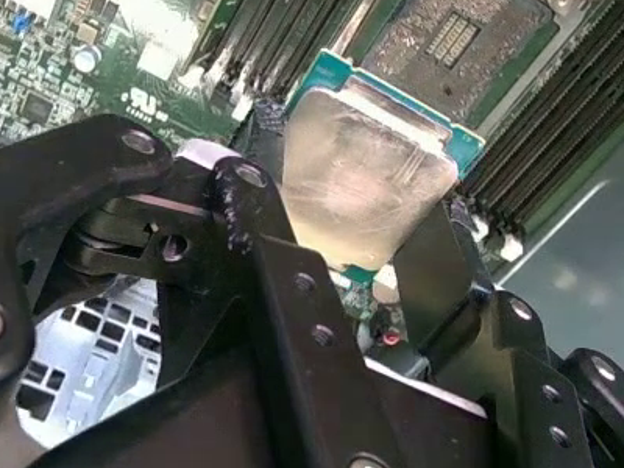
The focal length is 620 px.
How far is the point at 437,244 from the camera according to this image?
5.62 inches

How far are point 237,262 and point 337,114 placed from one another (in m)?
0.056

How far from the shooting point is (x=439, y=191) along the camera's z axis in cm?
14.8

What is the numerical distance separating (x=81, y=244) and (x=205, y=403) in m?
0.041

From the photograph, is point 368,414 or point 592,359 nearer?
point 368,414

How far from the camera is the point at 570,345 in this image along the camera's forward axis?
243 mm

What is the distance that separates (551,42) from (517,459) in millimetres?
199

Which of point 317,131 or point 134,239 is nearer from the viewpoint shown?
point 134,239

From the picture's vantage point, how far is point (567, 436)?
3.40 inches

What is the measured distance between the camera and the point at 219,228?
0.103 metres

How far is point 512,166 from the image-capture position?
267mm

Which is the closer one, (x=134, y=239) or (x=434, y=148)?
(x=134, y=239)

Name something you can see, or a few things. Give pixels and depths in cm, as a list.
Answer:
- cpu (365,169): 14.4 cm

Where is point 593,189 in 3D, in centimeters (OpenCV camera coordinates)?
(12.3, -2.0, 26.9)

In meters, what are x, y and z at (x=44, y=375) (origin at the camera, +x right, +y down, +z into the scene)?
(-0.120, 0.063, 0.277)

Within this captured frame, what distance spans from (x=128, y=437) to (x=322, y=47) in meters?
0.201

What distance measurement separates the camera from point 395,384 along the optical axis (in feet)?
0.287

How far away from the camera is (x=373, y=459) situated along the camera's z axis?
65mm
